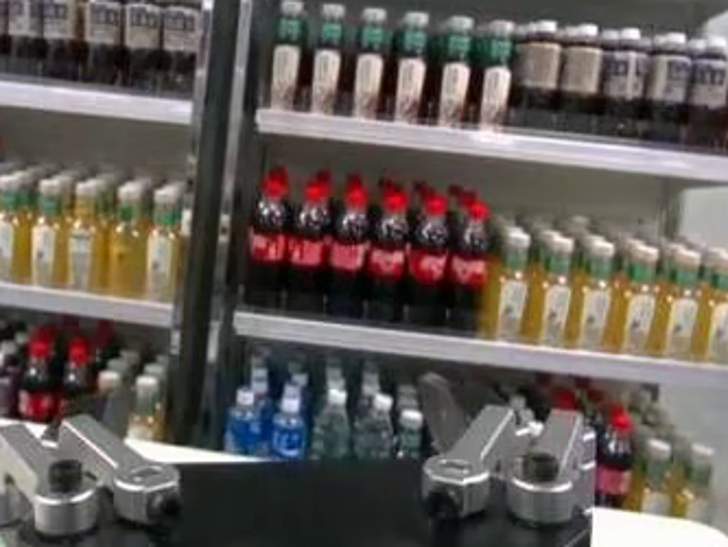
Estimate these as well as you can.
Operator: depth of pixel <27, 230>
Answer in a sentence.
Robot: The photo places pixel <27, 230> at a depth of 1.25 m.
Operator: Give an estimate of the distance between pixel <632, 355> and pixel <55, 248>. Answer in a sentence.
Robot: The real-world distance between pixel <632, 355> and pixel <55, 248> is approximately 1.04 m.
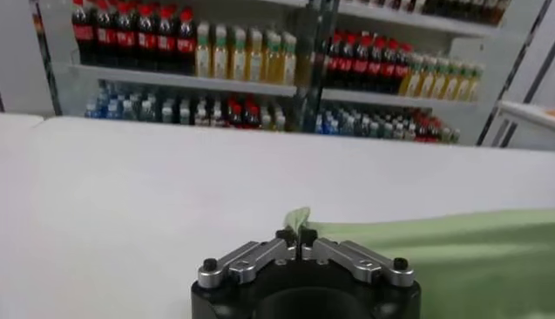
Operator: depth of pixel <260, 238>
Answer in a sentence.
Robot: The photo places pixel <260, 238> at a depth of 0.33 m.
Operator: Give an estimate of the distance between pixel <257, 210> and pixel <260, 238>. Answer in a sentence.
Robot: The real-world distance between pixel <257, 210> and pixel <260, 238> is approximately 0.05 m.
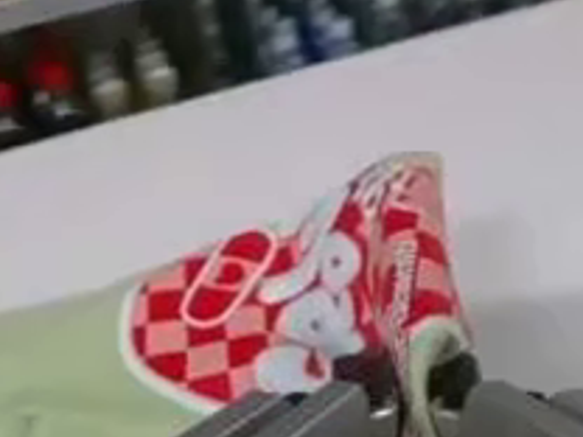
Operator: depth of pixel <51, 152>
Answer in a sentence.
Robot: The photo places pixel <51, 152> at a depth of 0.51 m.
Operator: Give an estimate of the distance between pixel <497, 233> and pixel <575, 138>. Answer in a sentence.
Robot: The real-world distance between pixel <497, 233> and pixel <575, 138> is approximately 0.09 m.
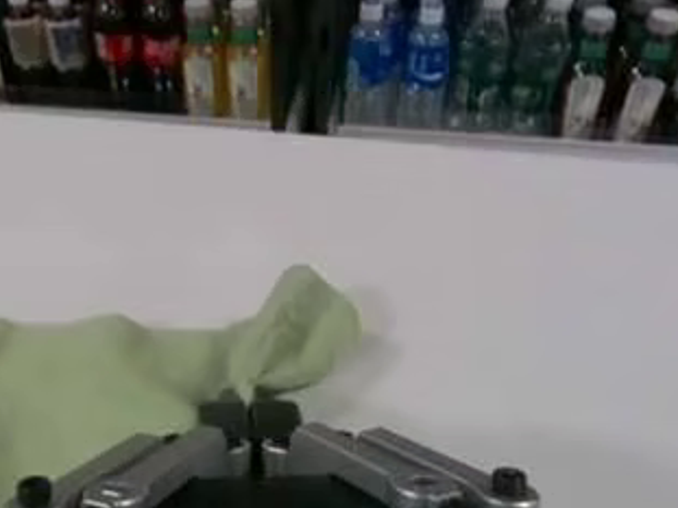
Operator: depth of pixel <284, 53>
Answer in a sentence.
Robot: The photo places pixel <284, 53> at a depth of 1.00 m.
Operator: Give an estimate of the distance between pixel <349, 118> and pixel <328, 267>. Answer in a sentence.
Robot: The real-world distance between pixel <349, 118> and pixel <328, 267> is approximately 0.85 m.
